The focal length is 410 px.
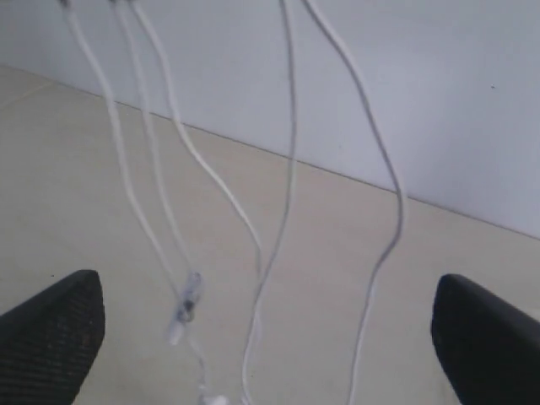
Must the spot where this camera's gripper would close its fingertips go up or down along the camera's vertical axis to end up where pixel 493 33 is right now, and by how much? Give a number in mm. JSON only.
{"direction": "up", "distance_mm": 174}

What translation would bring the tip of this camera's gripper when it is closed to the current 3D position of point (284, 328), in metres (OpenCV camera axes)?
(0.016, 0.107, 0.287)

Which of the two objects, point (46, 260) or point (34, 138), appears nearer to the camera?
point (46, 260)

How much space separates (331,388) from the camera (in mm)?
362

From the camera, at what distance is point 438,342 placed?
0.385 ft

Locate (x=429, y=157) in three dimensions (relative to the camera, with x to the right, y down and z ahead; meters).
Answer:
(0.194, -0.035, 0.502)

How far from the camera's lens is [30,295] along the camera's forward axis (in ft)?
1.467

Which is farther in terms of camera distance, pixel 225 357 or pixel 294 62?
pixel 294 62

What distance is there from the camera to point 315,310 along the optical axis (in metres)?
0.422

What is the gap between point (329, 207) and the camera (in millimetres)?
540

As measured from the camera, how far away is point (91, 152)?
0.654 meters

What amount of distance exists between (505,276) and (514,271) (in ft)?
0.044

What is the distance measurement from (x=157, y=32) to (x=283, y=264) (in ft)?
1.287

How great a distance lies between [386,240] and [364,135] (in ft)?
0.446

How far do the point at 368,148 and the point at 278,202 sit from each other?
0.136 m

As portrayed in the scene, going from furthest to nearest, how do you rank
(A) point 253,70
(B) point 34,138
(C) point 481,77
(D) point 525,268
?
(B) point 34,138, (A) point 253,70, (D) point 525,268, (C) point 481,77

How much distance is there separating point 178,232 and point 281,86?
234 millimetres

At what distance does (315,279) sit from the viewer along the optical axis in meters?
0.451

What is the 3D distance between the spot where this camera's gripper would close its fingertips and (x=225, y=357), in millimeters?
298

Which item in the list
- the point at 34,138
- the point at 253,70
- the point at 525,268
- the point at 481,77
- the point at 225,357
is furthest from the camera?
the point at 34,138

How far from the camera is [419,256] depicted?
47.1cm

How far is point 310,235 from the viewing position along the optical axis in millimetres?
501

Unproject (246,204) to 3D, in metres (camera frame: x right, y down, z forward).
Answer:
(-0.029, 0.024, 0.549)

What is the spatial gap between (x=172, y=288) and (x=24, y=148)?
15.52 inches

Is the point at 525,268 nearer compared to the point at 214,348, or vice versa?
the point at 214,348

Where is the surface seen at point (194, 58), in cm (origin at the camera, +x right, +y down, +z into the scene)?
(-10.9, -18.7, 61.3)

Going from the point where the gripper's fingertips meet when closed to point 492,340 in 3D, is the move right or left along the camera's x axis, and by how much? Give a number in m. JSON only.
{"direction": "right", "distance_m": 0.050}
